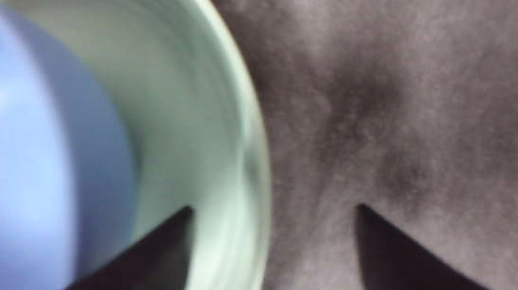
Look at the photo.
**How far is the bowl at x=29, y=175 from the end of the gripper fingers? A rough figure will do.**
about 0.11 metres

